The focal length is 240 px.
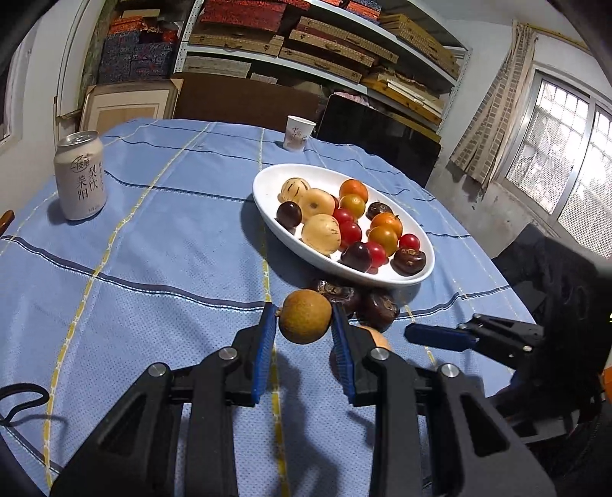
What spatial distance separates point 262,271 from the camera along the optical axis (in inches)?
8.46

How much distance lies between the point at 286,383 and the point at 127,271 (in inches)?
6.20

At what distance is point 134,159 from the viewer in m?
0.29

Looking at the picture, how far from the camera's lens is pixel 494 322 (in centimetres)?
14.5

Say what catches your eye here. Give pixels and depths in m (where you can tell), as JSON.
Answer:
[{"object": "drink can", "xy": [80, 176]}, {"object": "round brown fruit", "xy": [305, 322], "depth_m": 0.112}, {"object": "paper cup", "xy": [299, 133], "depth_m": 0.515}, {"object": "white oval plate", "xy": [268, 180], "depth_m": 0.303}]

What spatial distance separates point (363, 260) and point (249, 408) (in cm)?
16.4

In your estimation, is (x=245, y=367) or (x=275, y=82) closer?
(x=245, y=367)

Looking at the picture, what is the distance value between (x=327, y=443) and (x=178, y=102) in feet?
4.89

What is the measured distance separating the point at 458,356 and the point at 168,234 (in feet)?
1.10

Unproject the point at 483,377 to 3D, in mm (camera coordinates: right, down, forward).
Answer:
(206, 143, 179)

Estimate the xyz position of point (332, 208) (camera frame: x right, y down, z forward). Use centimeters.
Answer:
(3.7, -5.3, 28.1)

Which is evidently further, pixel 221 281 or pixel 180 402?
pixel 221 281

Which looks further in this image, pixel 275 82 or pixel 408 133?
pixel 408 133

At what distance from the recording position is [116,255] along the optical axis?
0.17 meters

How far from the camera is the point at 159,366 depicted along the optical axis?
6.6 cm

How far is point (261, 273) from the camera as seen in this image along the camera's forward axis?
0.694 ft

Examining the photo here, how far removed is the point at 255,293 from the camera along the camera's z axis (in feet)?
0.64

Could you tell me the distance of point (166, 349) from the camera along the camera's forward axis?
0.13 meters
